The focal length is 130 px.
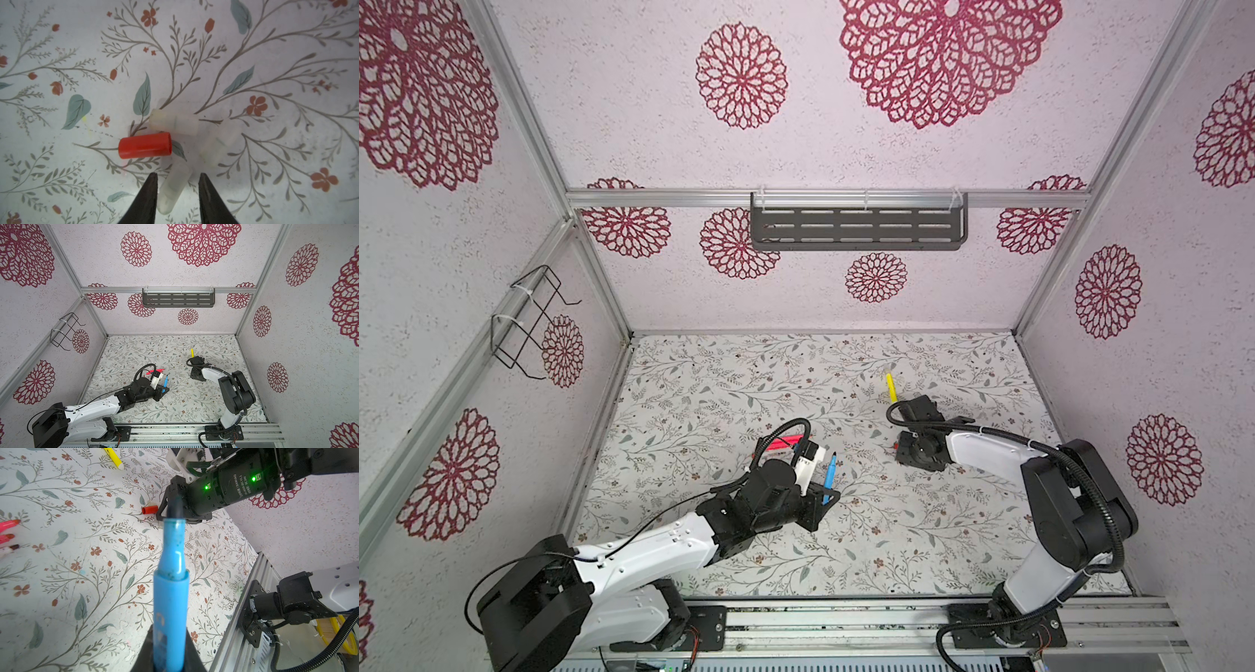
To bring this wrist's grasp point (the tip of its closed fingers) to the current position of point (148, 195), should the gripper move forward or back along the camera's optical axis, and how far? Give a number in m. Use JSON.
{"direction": "back", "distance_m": 0.024}

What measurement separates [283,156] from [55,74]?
0.653 feet

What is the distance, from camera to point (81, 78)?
106 millimetres

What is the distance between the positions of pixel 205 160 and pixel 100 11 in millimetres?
142

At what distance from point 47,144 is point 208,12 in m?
0.173

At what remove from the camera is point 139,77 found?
0.336 feet

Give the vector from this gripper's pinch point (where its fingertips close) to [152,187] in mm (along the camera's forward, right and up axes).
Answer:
(-16, -15, 4)

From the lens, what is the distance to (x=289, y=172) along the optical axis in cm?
9.9

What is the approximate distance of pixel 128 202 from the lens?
11.1 cm

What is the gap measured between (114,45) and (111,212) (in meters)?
0.137

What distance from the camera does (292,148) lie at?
98 mm

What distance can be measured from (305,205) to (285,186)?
2.2 centimetres

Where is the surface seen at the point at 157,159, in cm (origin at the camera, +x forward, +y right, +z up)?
(10.6, -1.7, -4.0)

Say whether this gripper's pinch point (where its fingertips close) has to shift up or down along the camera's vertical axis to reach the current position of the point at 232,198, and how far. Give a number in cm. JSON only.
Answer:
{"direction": "down", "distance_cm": 1.9}

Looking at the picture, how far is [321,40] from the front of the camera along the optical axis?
0.299 ft

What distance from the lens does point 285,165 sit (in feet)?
0.325

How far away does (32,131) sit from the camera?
0.113m

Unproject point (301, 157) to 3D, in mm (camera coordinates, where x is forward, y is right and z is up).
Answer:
(98, 97, -36)

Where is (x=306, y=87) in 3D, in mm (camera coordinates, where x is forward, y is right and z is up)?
(94, 96, 15)

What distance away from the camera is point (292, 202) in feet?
0.330

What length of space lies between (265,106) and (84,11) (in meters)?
0.162

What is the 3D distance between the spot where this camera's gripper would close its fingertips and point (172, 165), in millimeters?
13
